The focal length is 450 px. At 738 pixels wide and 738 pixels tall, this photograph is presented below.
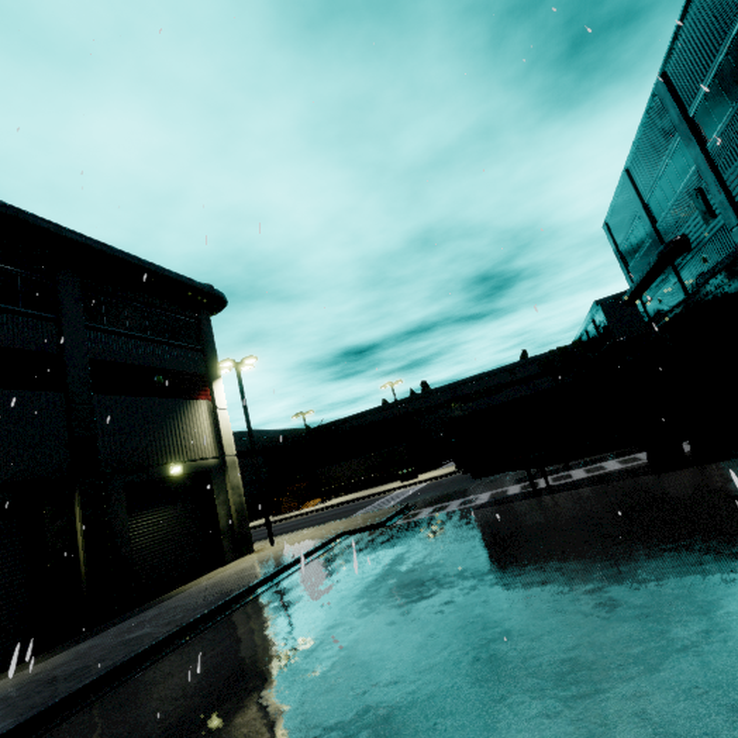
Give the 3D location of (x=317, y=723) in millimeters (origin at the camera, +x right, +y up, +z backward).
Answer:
(-611, -4277, -5808)

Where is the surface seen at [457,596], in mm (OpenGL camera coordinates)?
(1677, -4257, -8757)

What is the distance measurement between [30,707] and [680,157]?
28.5 m

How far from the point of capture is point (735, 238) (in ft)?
57.6

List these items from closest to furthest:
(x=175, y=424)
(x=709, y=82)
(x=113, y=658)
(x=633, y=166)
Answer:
(x=113, y=658), (x=709, y=82), (x=175, y=424), (x=633, y=166)

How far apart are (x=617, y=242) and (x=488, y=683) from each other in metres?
34.9

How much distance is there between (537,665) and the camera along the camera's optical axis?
5527 mm

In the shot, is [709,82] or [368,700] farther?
[709,82]

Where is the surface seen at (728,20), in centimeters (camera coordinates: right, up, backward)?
(1183, 1146, -1365)

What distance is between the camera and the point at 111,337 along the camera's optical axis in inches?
767

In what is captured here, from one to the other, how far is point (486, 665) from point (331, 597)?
6.26 metres

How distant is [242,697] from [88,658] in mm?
6763

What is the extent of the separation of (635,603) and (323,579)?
30.9 feet

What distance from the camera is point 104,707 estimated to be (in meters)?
8.63

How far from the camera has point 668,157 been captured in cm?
2073

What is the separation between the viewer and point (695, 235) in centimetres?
2111

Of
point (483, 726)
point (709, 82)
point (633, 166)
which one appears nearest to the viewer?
point (483, 726)

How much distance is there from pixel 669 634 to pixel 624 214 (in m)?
30.7

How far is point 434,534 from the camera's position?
1548cm

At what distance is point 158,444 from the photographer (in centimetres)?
2012

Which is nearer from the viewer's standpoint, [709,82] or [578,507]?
[578,507]

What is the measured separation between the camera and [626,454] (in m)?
21.0

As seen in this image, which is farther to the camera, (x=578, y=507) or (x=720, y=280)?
(x=578, y=507)
